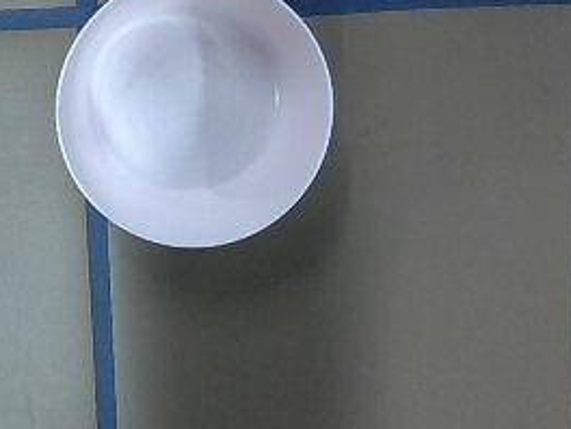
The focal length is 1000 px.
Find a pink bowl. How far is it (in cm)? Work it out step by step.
Location: (193, 111)
Edges: (55, 110), (334, 110)
Size in the image = 334 - 55 = 279 px
Real size ≈ 12.2 cm
Depth = focal length × real size / size in the image = 1000 × 12.2 / 279 = 43.7 cm
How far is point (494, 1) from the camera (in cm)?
47.4
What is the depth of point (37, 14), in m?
0.470
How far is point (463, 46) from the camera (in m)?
0.476
